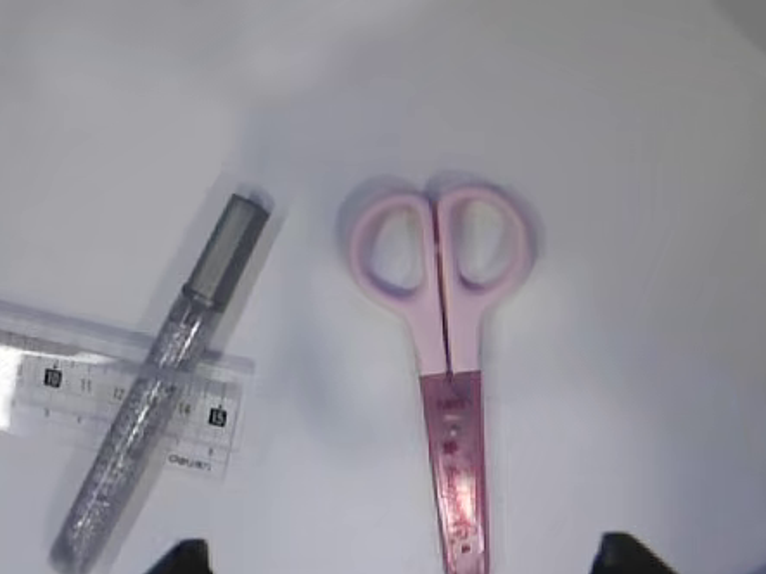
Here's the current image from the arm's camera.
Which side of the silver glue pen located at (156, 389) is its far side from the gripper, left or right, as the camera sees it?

left

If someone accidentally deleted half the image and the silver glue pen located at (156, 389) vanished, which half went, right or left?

left

